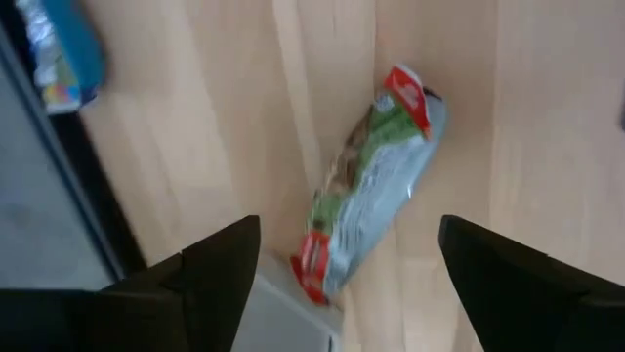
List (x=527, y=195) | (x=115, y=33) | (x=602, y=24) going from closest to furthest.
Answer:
1. (x=602, y=24)
2. (x=527, y=195)
3. (x=115, y=33)

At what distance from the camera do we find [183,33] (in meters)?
0.169

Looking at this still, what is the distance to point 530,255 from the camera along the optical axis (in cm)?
7.7

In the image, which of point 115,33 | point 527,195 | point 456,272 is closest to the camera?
point 456,272

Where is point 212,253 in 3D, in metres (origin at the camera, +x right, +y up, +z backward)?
(-0.025, -0.018, -0.078)

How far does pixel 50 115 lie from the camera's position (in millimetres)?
193

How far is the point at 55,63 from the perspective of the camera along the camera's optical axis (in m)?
0.169

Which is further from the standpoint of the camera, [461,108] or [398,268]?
[398,268]

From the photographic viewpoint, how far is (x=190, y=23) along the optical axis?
0.166 meters

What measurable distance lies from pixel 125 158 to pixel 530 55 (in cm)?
23.6

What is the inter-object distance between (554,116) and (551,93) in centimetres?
1.1

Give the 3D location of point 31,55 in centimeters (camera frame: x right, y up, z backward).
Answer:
(-16.0, 7.0, -17.6)

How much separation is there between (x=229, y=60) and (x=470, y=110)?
4.90 inches

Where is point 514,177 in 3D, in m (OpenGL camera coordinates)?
(0.097, 0.001, -0.154)

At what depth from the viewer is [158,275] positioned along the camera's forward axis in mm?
67

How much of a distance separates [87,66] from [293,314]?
0.179 m

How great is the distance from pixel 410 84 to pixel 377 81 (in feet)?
0.068

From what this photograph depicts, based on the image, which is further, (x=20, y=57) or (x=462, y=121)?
(x=20, y=57)

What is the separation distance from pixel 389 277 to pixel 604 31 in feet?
0.504

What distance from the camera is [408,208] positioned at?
0.173m

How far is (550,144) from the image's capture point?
0.474 ft

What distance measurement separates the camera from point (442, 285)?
18.6cm

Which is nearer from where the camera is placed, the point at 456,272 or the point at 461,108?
the point at 456,272
